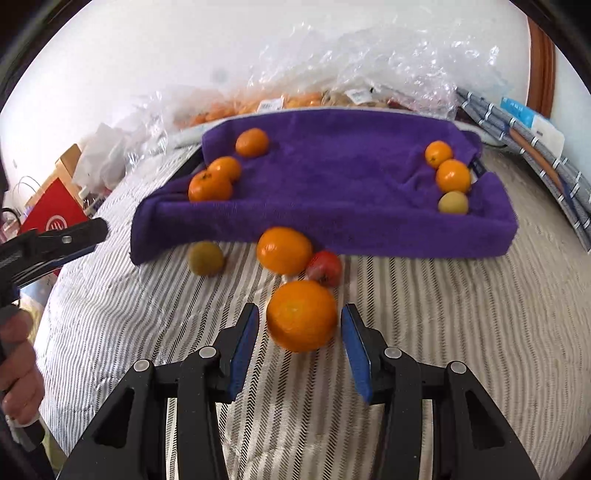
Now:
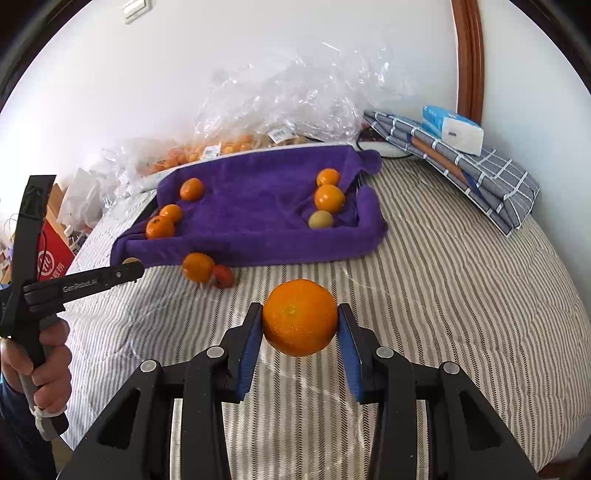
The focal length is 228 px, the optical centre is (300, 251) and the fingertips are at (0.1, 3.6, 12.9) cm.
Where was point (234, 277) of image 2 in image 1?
[342, 270]
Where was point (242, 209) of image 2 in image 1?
[332, 173]
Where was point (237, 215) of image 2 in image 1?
[326, 180]
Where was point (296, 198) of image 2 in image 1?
[404, 171]
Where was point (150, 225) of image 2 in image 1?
[195, 182]
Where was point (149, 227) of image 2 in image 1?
[194, 184]
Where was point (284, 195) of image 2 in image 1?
[388, 165]
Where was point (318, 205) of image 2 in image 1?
[441, 184]
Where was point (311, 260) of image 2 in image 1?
[438, 254]
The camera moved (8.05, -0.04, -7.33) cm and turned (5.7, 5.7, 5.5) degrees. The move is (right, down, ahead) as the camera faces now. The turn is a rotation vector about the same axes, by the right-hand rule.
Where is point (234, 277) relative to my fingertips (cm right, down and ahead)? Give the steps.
Match in image 1: (342, 270)
Lens distortion: small
With the camera's turn undone = (342, 270) rotated by (-5.7, -5.7, -5.5) degrees = (322, 290)
Disparity in x = 322 - 234 = 88 px
Pixels from centre = 322 - 300 = 22 px
Depth = (focal length * move right - pixels from centre * move ahead) / disparity = (228 * 8.05 - 22 * (-7.33)) / 88 = (1835.4 - (-161.26)) / 88 = 1996.66 / 88 = 22.7 cm
Right of the camera: about -6.8 cm
Down from the camera: about 2.7 cm
Offset = (right, down, depth) - fingertips = (-6.8, 2.7, 22.7) - (0.1, 3.6, 12.9) = (-6.9, -0.9, 9.8) cm
Between the fingers? no
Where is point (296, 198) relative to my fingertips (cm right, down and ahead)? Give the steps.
Match in image 1: (404, 171)
Lens distortion: too large to triangulate
Depth: about 29.0 cm
Right of the camera = (x - centre x) * depth / focal length = (296 - 300) * 29.0 / 228 = -0.5 cm
Down from the camera = (y - centre y) * depth / focal length = (198 - 251) * 29.0 / 228 = -6.7 cm
Offset = (right, down, depth) - fingertips = (-0.5, -6.7, 29.0) - (0.1, 3.6, 12.9) = (-0.6, -10.3, 16.1) cm
Between the fingers? no
